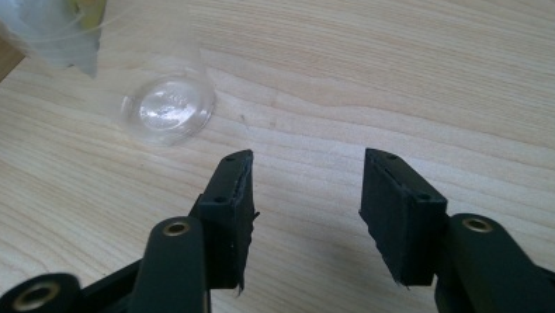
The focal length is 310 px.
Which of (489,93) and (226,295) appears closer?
(226,295)

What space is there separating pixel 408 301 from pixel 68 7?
150mm

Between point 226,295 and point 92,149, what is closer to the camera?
point 226,295

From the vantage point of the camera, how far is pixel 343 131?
0.15 metres

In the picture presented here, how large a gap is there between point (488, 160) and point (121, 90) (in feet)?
0.61

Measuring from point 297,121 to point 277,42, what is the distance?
0.06 meters

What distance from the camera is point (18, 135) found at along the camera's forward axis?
16.5cm

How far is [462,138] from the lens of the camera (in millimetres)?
140

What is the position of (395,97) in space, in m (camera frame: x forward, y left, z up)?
(0.153, -0.060, 0.030)

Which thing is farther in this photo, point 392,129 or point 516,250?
point 392,129

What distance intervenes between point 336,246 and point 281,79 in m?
0.09

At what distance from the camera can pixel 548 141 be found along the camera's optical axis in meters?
0.14

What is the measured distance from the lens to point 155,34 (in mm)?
185

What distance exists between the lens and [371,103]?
0.15 m

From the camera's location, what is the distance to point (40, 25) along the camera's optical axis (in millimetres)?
86

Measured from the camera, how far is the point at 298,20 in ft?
0.60

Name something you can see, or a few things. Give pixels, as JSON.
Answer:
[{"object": "clear cup", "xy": [165, 110]}]

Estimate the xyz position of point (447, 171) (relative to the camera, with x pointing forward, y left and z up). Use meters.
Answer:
(0.134, -0.076, -0.007)
